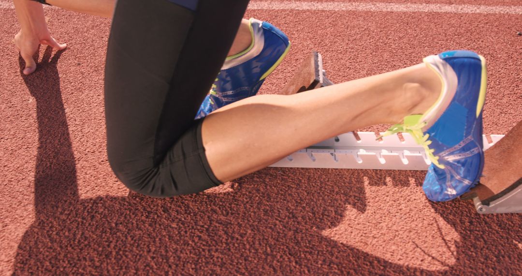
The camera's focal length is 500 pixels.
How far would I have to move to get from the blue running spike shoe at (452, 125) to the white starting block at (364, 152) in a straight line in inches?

Approximately 8.6 in.

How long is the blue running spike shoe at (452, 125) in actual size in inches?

Approximately 9.2 in.

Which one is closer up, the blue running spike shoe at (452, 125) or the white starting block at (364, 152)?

The blue running spike shoe.

